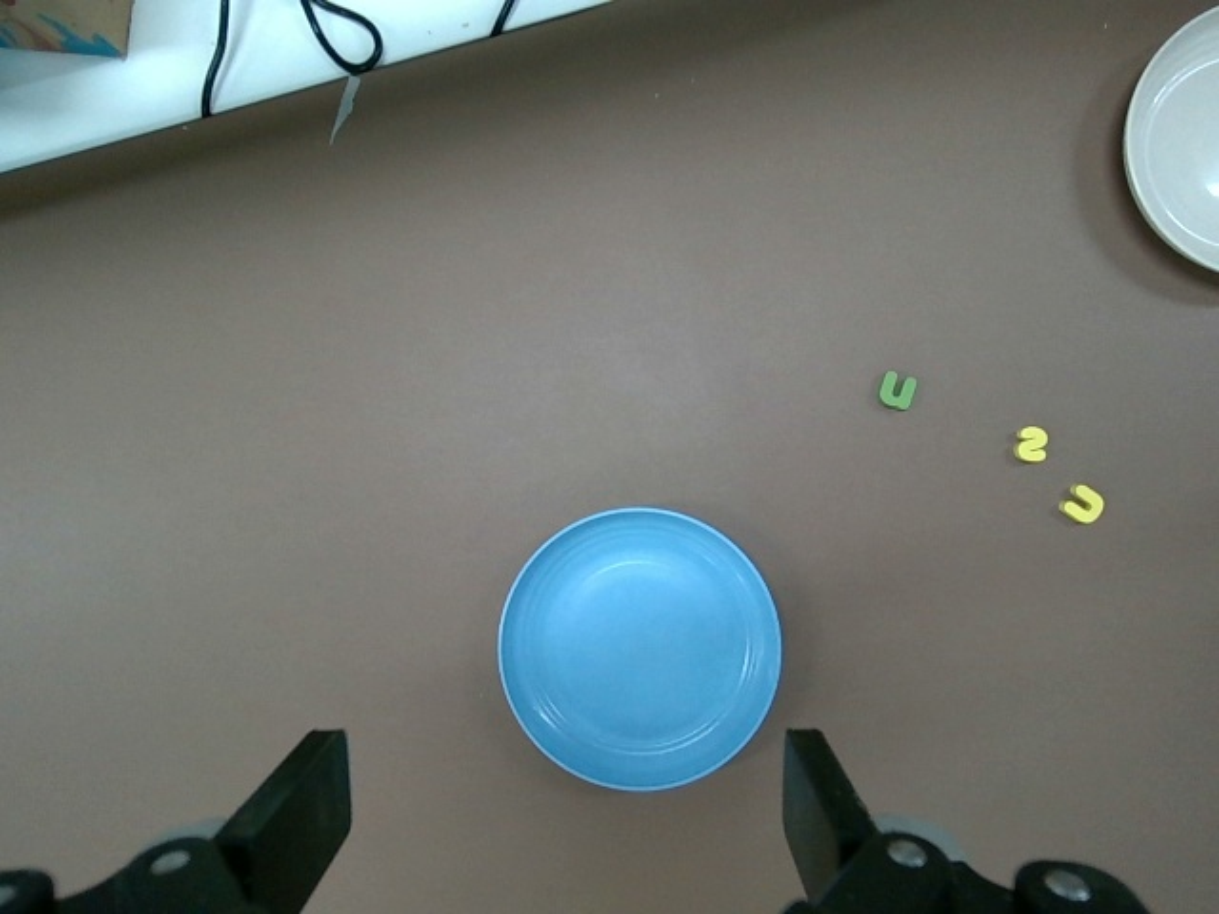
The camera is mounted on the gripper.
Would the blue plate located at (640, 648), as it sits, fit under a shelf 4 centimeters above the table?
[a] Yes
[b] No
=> [a] Yes
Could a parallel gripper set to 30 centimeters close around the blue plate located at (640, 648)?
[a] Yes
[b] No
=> [a] Yes
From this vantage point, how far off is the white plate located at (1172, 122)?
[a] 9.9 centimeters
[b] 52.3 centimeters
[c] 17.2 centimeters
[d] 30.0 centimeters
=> [b] 52.3 centimeters
